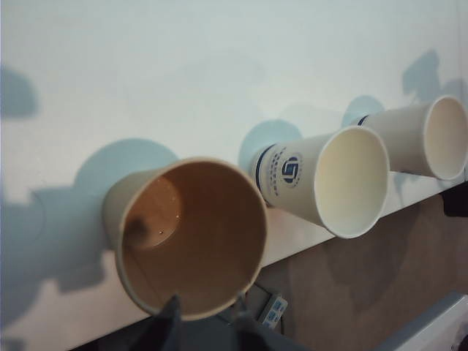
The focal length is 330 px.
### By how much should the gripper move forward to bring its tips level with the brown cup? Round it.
Approx. 5 in.

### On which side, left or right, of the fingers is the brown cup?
Looks like left.

